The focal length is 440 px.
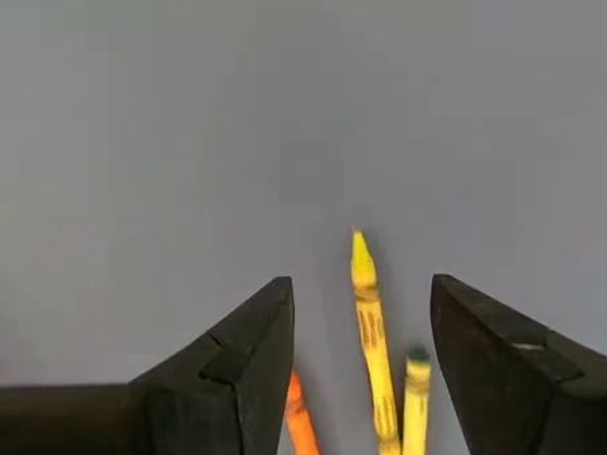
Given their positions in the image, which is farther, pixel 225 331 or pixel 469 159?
pixel 469 159

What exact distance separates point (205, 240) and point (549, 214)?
11.5 centimetres

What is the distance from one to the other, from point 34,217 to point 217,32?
9.0cm

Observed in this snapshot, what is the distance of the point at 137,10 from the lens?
137 millimetres

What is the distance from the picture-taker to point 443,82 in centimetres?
13.3

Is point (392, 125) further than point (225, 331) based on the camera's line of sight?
Yes

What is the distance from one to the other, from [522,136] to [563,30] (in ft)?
0.107

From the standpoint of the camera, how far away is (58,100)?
14.6cm

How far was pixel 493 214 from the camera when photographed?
14.1cm

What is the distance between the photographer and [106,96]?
0.471ft

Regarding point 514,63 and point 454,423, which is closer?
point 514,63

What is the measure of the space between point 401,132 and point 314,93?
30 mm

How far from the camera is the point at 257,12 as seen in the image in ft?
0.439

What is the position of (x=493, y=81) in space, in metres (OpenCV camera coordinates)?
(0.059, -0.045, 0.132)

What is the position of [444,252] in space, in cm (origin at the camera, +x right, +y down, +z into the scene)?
(4.8, 0.8, 14.5)

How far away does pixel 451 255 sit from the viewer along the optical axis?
14.5cm

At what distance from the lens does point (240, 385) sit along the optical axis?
61 millimetres

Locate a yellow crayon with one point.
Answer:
[365,330]
